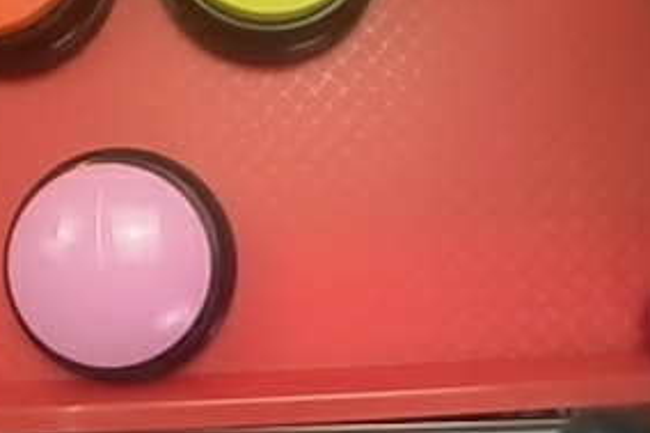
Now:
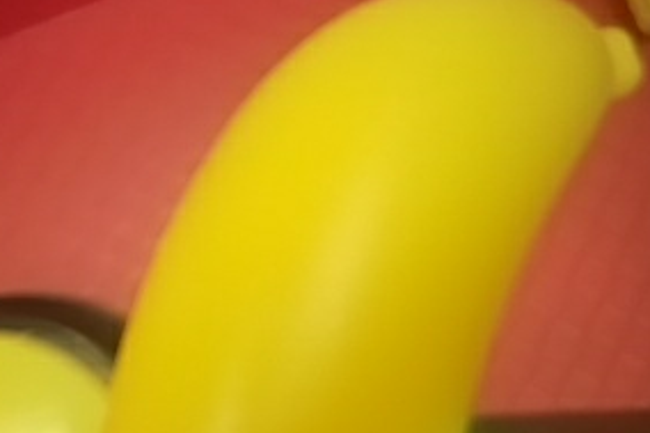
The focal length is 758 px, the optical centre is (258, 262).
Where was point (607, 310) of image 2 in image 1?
out of view
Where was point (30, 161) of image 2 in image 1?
out of view
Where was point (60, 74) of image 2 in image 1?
out of view
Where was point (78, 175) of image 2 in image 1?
out of view
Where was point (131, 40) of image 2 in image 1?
out of view
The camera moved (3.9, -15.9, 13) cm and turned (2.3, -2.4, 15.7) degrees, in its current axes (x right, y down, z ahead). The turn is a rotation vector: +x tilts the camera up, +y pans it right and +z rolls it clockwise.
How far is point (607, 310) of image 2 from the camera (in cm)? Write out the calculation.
Same point in image 1: out of view, so can't triangulate
Estimated depth ≈ 17.3 cm
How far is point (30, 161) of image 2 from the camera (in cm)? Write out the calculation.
Same point in image 1: out of view, so can't triangulate
Estimated depth ≈ 18.0 cm
